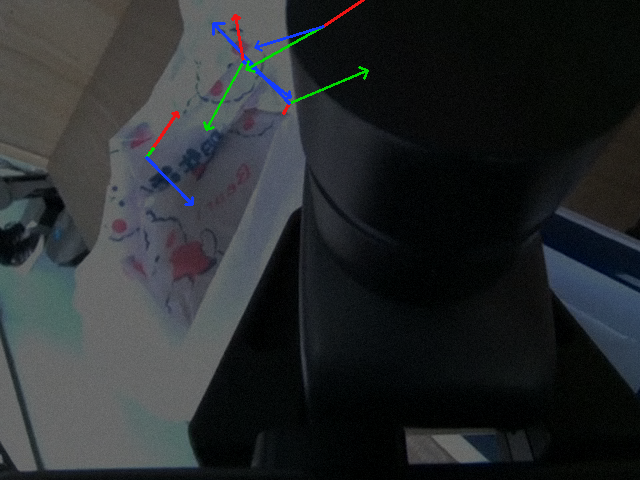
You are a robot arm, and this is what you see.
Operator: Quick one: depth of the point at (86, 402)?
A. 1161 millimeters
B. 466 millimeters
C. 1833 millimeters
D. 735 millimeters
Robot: C.
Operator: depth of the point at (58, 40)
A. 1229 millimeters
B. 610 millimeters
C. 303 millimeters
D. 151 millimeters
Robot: B.
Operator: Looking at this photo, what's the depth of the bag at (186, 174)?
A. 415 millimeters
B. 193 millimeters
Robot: A.
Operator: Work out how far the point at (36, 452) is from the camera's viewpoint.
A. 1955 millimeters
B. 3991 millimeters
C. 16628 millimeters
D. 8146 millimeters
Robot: A.
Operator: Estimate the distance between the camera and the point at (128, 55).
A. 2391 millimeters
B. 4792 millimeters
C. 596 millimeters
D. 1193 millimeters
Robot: C.
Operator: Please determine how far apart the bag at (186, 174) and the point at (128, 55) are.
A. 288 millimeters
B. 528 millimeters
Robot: A.
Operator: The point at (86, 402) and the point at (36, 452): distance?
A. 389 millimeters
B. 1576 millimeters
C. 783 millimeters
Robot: A.
